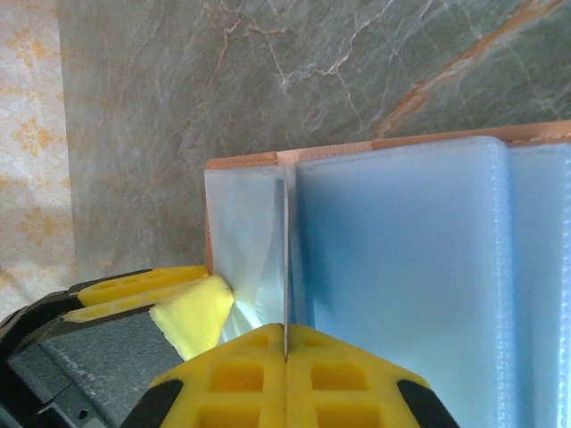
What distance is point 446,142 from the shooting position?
80 millimetres

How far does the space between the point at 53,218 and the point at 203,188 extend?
1.628 feet

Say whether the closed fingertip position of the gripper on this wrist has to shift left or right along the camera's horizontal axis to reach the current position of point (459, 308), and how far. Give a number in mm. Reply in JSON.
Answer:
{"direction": "right", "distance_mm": 39}

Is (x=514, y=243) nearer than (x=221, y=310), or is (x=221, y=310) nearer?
(x=514, y=243)

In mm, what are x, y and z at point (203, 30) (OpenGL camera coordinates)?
(-45, 95, -182)

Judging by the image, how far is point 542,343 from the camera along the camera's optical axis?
2.68 inches

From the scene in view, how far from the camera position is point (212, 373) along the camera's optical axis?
0.07 m

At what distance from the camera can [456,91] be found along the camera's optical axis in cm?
8.7

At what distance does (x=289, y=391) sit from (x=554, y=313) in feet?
0.17

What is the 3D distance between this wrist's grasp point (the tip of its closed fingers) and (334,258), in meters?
0.03

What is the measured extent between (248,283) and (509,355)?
0.309 feet

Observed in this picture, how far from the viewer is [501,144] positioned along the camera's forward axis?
0.07 metres

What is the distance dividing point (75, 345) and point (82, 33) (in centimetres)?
40.6

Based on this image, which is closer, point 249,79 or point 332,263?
point 332,263

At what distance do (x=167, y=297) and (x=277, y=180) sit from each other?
64 millimetres

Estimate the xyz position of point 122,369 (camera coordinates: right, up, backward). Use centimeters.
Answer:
(-5.9, -5.7, -12.3)

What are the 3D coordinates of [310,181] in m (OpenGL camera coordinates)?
(0.007, 0.010, -0.115)

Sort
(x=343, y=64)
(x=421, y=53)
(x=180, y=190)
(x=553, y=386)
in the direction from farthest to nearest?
(x=180, y=190) → (x=343, y=64) → (x=421, y=53) → (x=553, y=386)

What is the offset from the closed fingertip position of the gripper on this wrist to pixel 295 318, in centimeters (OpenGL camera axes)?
(0.2, -0.1, -2.2)

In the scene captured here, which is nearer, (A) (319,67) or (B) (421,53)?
(B) (421,53)

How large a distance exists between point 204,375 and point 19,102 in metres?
0.65

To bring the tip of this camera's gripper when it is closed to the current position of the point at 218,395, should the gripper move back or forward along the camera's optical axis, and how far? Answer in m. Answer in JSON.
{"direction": "back", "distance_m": 0.034}

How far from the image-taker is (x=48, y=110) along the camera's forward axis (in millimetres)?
561

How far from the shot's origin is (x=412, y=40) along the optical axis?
95 millimetres

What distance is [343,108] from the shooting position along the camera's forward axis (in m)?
0.12

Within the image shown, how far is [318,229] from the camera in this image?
11.3cm

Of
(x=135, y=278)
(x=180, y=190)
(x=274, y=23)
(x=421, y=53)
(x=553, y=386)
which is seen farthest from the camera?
(x=180, y=190)
